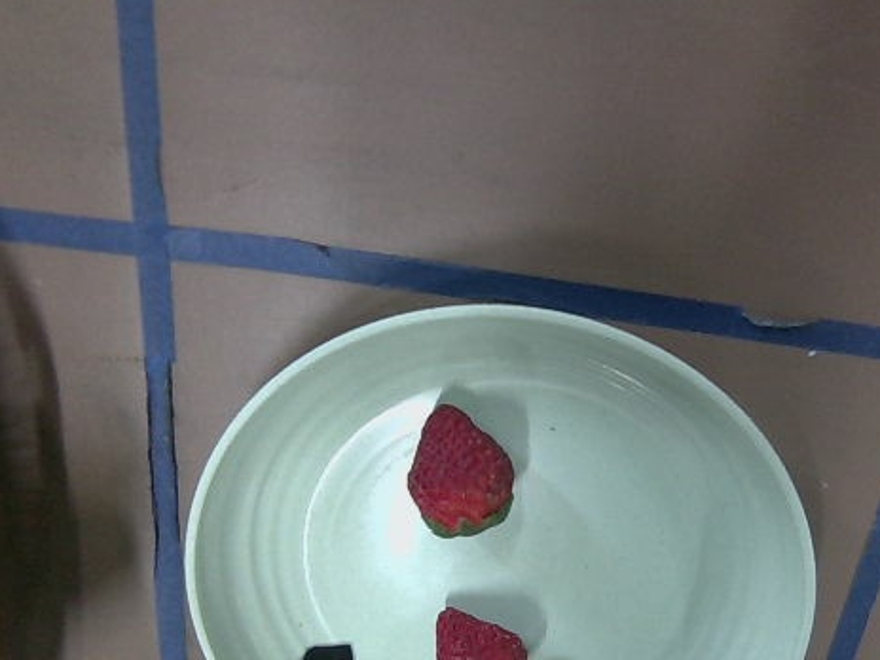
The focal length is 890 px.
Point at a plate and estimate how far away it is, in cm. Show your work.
Position in the image: (649, 569)
Edges: (186, 572), (814, 572)
Span in the image = 814 - 186 = 628 px
Physical span ≈ 19.2 cm
Depth = focal length * physical span / span in the image = 890 * 19.2 / 628 = 27.2 cm
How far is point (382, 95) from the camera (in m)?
0.239
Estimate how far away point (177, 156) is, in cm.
24.7
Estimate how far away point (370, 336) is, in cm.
24.1
